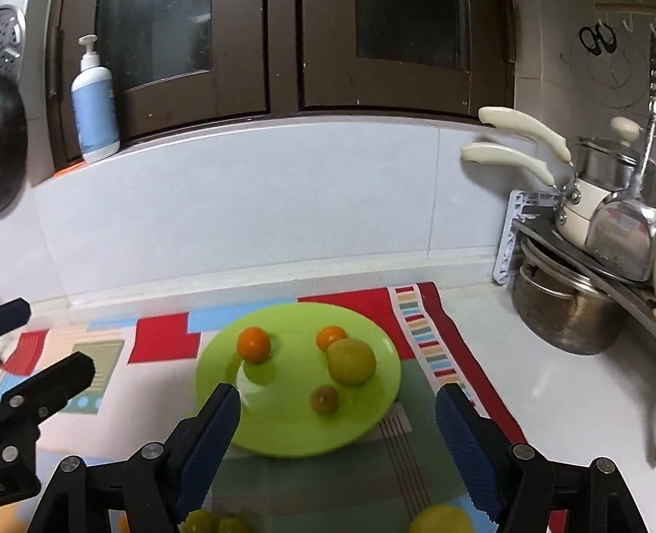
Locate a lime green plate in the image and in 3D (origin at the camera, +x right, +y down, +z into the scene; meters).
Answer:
(281, 423), at (-0.045, 0.146, 0.268)

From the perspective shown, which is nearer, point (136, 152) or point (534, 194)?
point (136, 152)

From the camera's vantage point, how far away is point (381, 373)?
1.009ft

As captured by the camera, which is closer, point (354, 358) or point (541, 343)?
point (354, 358)

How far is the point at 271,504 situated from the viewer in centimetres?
20.0

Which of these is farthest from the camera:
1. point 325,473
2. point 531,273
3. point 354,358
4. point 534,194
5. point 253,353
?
point 534,194

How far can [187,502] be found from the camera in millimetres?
56

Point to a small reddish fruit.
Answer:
[324,398]

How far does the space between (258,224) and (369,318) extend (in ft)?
0.622

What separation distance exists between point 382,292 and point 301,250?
0.413 ft

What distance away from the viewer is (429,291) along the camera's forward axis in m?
0.433

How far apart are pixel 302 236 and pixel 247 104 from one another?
20.4 centimetres

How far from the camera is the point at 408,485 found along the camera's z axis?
8.26 inches

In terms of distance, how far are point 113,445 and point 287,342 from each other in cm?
24.1

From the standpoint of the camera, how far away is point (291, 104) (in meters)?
0.397

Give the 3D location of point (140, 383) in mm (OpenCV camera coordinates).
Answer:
(-229, 135, 314)

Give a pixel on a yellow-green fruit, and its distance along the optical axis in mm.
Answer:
(351, 361), 292 mm

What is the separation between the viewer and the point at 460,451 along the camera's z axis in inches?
3.11

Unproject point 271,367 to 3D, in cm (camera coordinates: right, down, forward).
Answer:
(-6.4, 11.2, 33.6)

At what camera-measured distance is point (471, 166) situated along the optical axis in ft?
1.338
